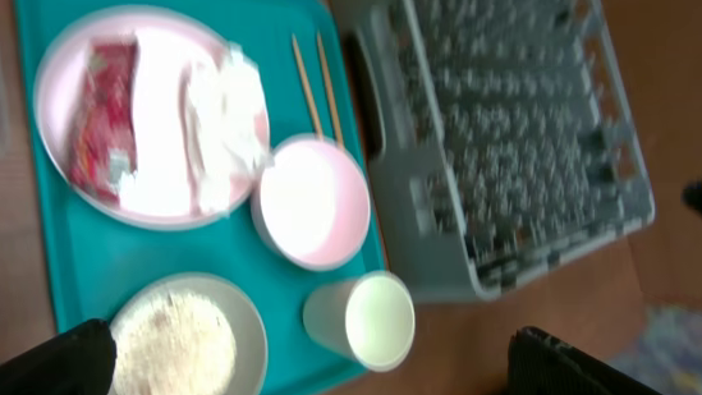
Moving the smaller white bowl at (310, 194) over to the teal tray at (109, 257) requires a horizontal shift in the frame to the left.
Moving the red crinkled wrapper over to the smaller white bowl at (310, 194) requires a horizontal shift in the frame to the right.
The vertical direction in the picture that takes the teal tray at (109, 257) to the smaller white bowl at (310, 194) is up.
The way the red crinkled wrapper must go, vertically in the frame, to land at the teal tray at (109, 257) is down.
